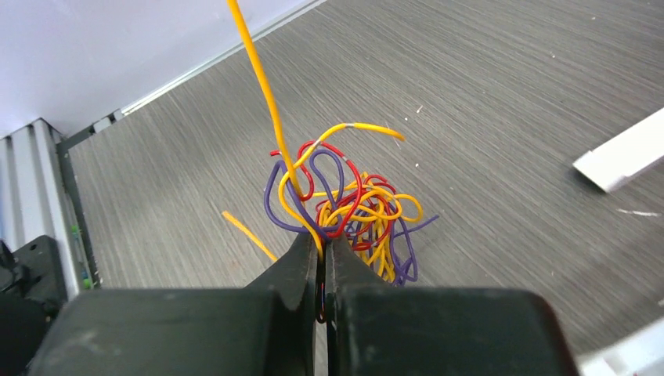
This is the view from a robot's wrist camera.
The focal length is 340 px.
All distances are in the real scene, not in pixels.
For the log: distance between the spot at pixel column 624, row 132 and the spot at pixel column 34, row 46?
The distance is about 0.607 metres.
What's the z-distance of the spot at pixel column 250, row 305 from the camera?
0.034 metres.
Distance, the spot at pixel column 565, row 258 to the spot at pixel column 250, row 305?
Straight line: 0.267 metres.
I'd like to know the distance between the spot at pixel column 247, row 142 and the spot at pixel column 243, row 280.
I'd say 0.148 metres.
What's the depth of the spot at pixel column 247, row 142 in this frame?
0.354 metres, roughly.
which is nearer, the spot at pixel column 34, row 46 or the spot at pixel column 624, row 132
Closer: the spot at pixel column 624, row 132
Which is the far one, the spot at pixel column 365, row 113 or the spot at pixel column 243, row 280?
Probably the spot at pixel column 365, row 113.
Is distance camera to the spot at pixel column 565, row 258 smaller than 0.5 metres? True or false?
true
